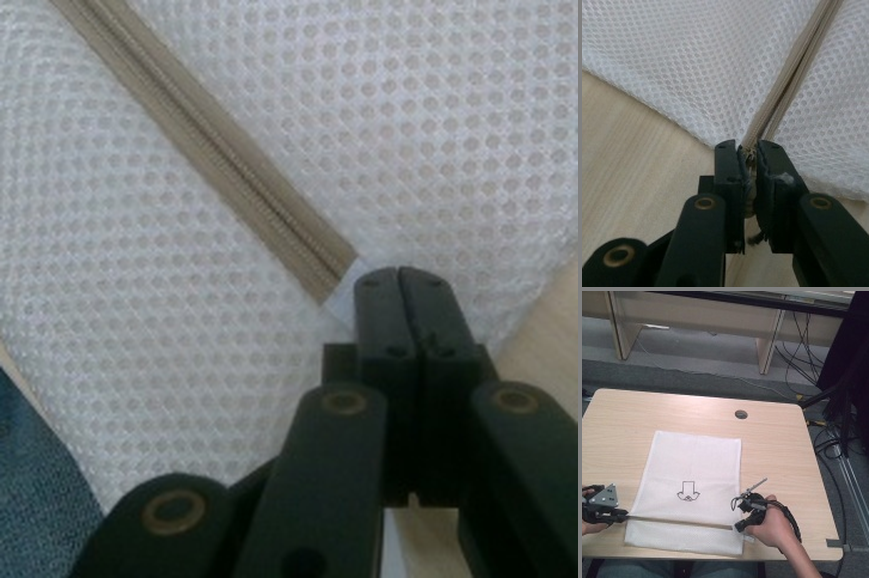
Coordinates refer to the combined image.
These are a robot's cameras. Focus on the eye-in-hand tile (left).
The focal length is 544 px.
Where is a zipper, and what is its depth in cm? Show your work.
Pixel: (195, 130)
Opposite edges: (176, 144), (219, 106)
Span in the image = √((219 - 176)² + (144 - 106)²) = 57 px
Physical span ≈ 1.3 cm
Depth = focal length · physical span / span in the image = 544 · 1.3 / 57 = 12.4 cm
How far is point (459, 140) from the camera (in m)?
0.11
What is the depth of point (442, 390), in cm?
7.1
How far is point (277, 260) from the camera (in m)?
0.10
